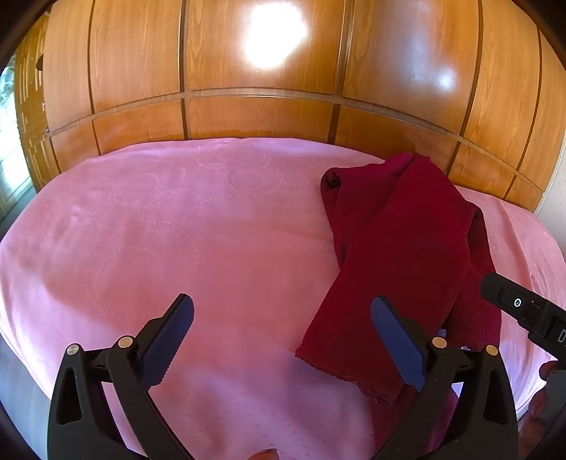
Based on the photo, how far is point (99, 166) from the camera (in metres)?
0.415

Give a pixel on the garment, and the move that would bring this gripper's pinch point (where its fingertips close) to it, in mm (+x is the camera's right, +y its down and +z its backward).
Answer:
(399, 254), offset (109, -19, -49)

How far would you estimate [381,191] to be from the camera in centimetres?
28.6

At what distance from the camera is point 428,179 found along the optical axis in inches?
11.94

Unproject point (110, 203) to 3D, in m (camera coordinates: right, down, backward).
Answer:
(-0.311, -0.061, -0.303)

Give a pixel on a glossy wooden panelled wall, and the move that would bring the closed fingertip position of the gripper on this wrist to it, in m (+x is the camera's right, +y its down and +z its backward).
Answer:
(265, 70), offset (-0.036, -0.400, -0.246)

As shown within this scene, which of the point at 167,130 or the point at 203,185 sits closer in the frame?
the point at 203,185

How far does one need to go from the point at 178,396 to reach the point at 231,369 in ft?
0.177

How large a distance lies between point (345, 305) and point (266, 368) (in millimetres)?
84

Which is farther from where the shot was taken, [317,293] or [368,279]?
[317,293]

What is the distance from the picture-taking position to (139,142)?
0.514 m

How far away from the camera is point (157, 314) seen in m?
0.184

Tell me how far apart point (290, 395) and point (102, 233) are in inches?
13.20

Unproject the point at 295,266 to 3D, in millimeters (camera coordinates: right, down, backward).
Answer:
(15, 32, -241)

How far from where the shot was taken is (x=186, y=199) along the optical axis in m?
0.314

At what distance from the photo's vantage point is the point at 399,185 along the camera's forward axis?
0.282 m

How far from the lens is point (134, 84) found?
0.382 m

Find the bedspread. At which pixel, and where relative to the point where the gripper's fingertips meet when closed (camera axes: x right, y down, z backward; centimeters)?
(177, 229), offset (-14.0, -4.5, -13.8)

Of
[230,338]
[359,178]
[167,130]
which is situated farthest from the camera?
[167,130]

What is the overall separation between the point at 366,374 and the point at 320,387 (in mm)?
48
